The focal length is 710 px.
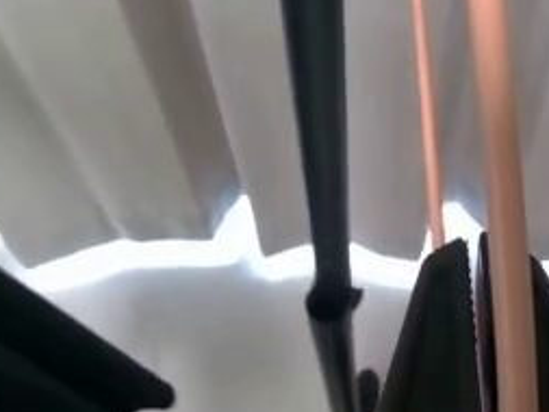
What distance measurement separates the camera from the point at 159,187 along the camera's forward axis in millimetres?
1170

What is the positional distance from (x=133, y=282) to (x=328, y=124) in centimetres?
100.8

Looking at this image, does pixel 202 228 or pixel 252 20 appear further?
pixel 202 228

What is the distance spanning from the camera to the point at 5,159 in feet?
3.73

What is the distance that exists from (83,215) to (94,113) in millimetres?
266

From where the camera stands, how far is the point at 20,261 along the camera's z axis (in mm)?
1281

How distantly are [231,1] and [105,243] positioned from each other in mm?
597

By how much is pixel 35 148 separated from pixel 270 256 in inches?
15.57

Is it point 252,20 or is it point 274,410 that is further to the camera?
point 274,410

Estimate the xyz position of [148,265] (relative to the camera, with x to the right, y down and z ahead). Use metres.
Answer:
(-0.209, 0.107, 1.280)

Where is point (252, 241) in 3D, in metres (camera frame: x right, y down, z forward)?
(-0.032, 0.065, 1.274)

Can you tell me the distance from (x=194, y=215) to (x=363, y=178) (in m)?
0.32

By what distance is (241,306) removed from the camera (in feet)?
4.03

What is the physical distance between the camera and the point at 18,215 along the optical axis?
1228 millimetres

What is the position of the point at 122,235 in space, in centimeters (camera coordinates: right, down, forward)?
(-25.4, 5.5, 129.7)

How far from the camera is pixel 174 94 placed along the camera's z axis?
1013 millimetres

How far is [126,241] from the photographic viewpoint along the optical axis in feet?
4.25

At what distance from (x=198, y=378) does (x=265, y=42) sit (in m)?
0.58

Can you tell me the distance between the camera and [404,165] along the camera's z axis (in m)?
1.02

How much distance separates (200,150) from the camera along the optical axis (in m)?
1.12
